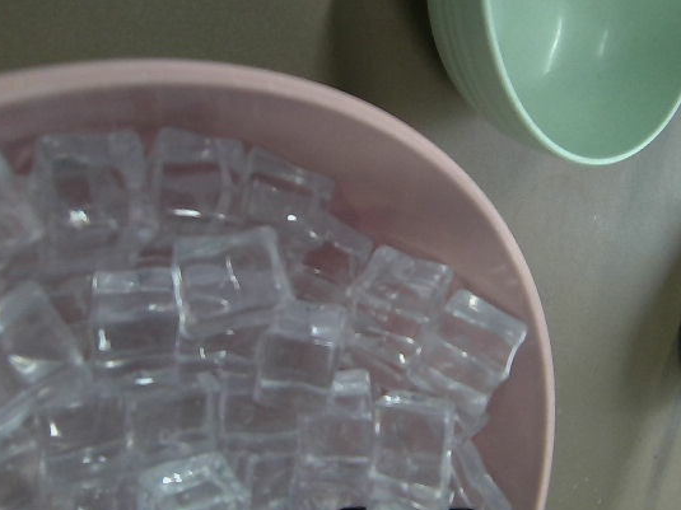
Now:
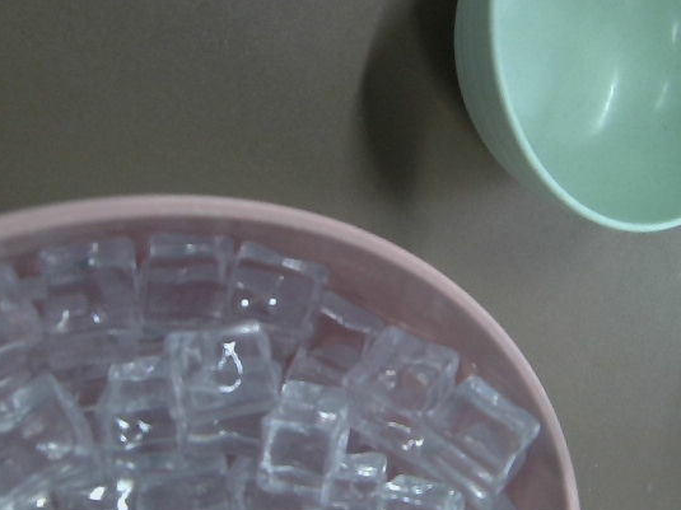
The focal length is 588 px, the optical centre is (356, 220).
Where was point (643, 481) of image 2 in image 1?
[553, 404]
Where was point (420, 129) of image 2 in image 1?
[384, 56]
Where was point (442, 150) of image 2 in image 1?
[403, 80]
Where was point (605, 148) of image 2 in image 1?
[548, 91]
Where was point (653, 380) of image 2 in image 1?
[567, 313]
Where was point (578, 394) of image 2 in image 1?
hidden
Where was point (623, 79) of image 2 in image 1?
[565, 27]
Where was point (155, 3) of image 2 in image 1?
out of view
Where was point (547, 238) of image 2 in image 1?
[489, 175]
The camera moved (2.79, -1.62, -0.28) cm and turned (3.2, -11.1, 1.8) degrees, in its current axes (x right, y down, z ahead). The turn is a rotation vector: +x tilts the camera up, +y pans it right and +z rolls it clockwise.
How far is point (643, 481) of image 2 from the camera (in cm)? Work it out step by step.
Same point in image 1: (553, 404)
Lens distortion: small
Corrected for the turn = (553, 404) rotated by (-3.2, 11.1, -1.8) degrees = (703, 451)
Disparity in x = 703 - 643 = 60 px
Pixels from centre = 703 - 356 = 347 px
Depth = (focal length * move right - pixels from centre * move ahead) / disparity = (588 * 2.79 - 347 * (-0.28)) / 60 = (1640.52 - (-97.16)) / 60 = 1737.68 / 60 = 29.0 cm
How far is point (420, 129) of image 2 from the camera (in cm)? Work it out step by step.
Same point in image 1: (384, 56)
Lens distortion: small
Corrected for the turn = (384, 56) rotated by (-3.2, 11.1, -1.8) degrees = (495, 84)
Disparity in x = 495 - 420 = 75 px
Pixels from centre = 495 - 356 = 139 px
Depth = (focal length * move right - pixels from centre * move ahead) / disparity = (588 * 2.79 - 139 * (-0.28)) / 75 = (1640.52 - (-38.92)) / 75 = 1679.44 / 75 = 22.4 cm
